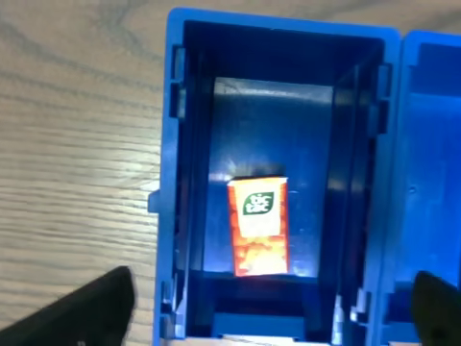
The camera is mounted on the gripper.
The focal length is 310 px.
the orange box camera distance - 19.2 cm
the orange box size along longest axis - 6.2 cm
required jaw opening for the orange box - 3.5 cm
